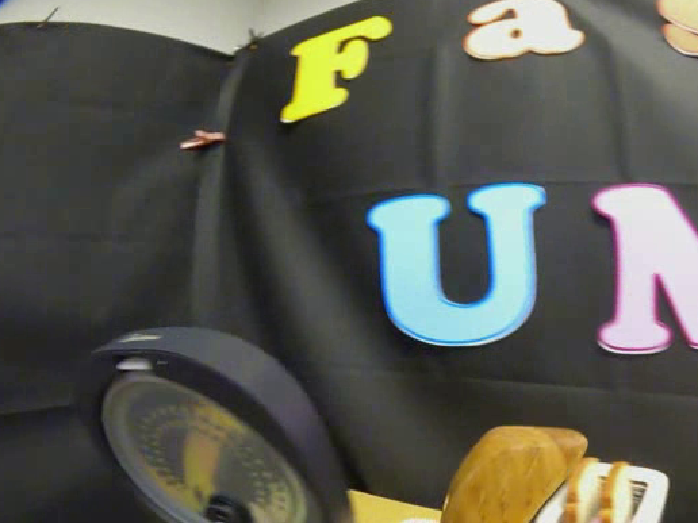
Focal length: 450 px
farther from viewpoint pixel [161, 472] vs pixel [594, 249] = pixel [594, 249]
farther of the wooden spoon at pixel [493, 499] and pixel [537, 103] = pixel [537, 103]
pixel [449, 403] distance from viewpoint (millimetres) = 716
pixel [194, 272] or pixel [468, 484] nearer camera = pixel [468, 484]
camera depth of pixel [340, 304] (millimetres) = 869
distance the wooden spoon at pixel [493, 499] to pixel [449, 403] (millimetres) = 681
